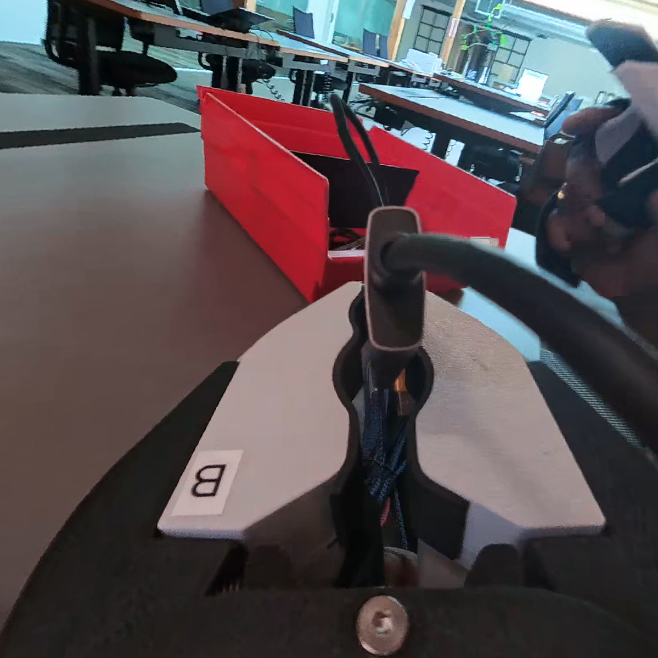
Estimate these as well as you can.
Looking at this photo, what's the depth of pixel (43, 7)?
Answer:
4672 millimeters.
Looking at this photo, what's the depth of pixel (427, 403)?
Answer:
89 millimeters.
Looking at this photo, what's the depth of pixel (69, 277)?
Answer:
327 millimeters.
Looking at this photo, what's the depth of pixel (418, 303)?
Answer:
88 millimeters.
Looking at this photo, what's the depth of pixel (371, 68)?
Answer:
4577 millimeters.
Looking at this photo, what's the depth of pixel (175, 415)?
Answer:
93 millimeters.
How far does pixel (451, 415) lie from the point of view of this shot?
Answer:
84 millimeters.
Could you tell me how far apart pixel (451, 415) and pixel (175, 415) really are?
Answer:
55 millimeters.
